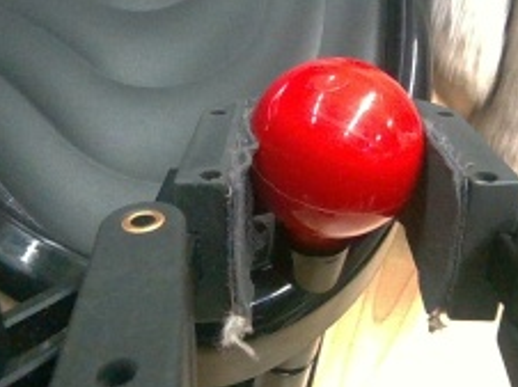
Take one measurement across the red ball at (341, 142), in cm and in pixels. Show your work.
Actual size ≈ 3.2 cm
Edge pixels: (261, 201), (406, 96)
Size in pixels = √((406 - 261)² + (201 - 96)²) = 179 px
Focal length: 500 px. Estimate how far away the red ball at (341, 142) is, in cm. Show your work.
Distance from the camera = focal length · actual size / size in pixels = 500 · 3.2 / 179 = 8.9 cm
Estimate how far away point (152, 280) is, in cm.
6.2
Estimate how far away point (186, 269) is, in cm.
6.5
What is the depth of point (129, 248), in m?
0.07
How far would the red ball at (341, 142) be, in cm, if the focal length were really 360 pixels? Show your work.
Distance from the camera = focal length · actual size / size in pixels = 360 · 3.2 / 179 = 6.4 cm
